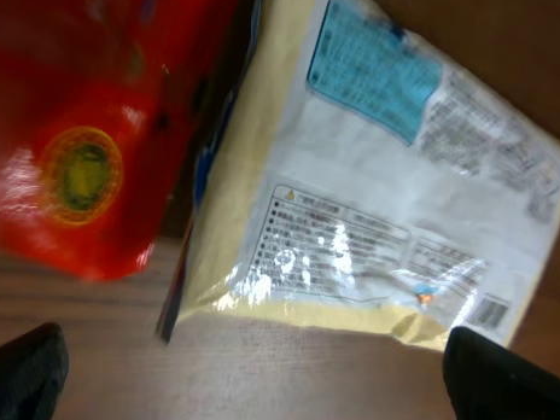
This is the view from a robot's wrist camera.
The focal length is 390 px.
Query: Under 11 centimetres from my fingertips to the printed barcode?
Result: No
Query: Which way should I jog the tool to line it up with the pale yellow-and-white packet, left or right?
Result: Right
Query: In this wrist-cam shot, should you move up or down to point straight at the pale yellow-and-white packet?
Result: Up
